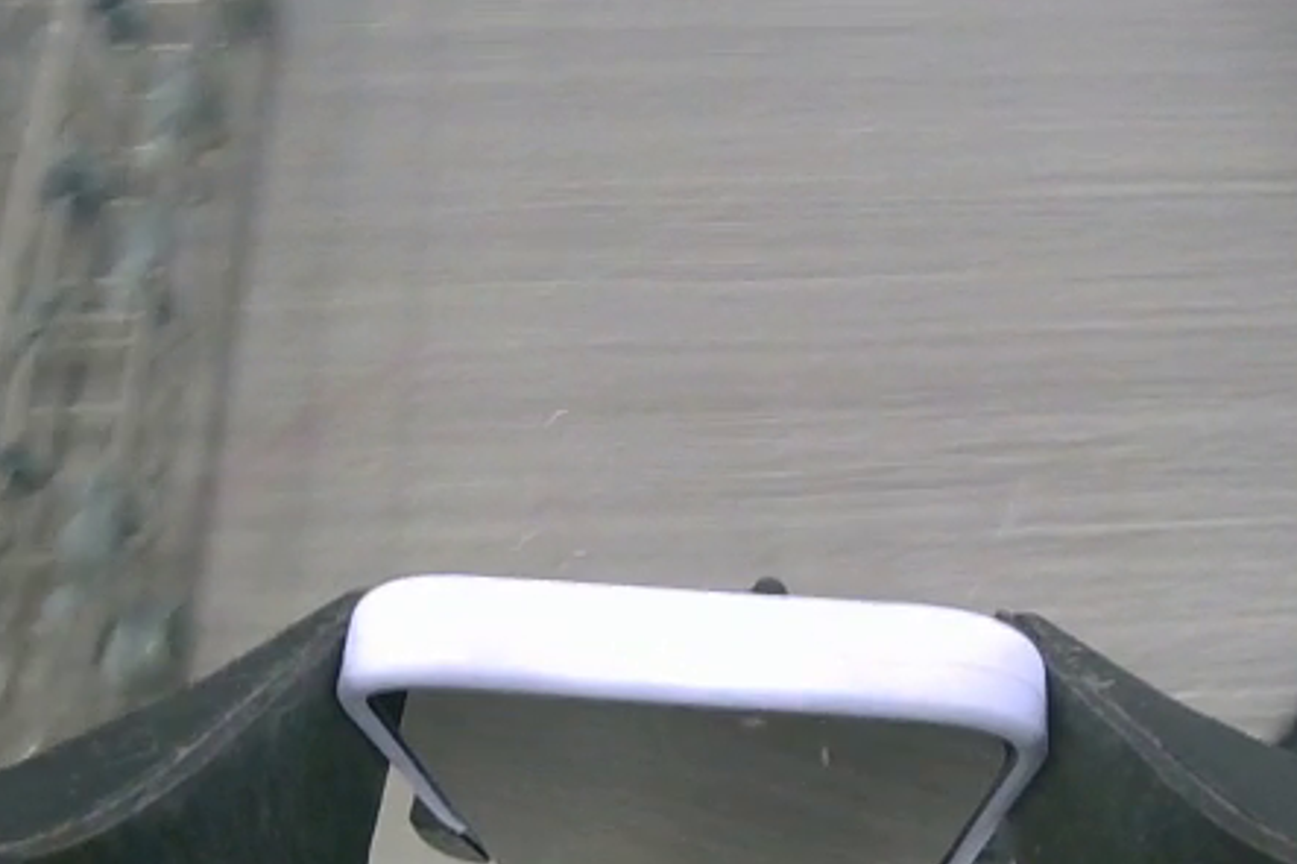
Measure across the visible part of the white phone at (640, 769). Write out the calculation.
Actual span ≈ 7.5 cm
Opposite edges: (382, 751), (1015, 796)
Span in the image = √((1015 − 382)² + (796 − 751)²) = 635 px
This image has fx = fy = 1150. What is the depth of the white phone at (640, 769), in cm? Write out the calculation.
Distance from the camera = focal length × actual span / span in the image = 1150 × 7.5 / 635 = 13.6 cm
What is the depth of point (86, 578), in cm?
40.5
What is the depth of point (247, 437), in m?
0.464
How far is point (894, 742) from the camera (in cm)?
11.7
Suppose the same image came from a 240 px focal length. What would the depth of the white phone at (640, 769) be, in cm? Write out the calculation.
Distance from the camera = focal length × actual span / span in the image = 240 × 7.5 / 635 = 2.8 cm
